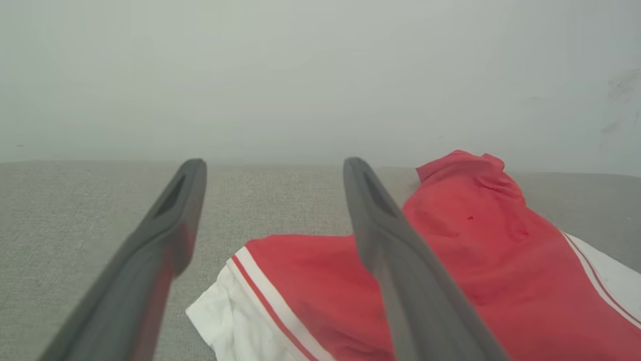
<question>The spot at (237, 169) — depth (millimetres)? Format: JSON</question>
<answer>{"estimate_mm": 446}</answer>
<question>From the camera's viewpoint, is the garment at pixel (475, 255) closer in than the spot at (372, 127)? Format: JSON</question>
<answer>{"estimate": true}</answer>
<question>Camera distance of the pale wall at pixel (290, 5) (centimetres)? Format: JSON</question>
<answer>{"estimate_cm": 49.4}</answer>
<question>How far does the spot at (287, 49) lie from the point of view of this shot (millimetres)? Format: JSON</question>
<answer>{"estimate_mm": 528}</answer>
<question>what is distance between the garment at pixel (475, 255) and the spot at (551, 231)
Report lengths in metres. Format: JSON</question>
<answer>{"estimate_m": 0.111}</answer>
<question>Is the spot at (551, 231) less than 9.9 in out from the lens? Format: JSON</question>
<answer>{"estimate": false}</answer>
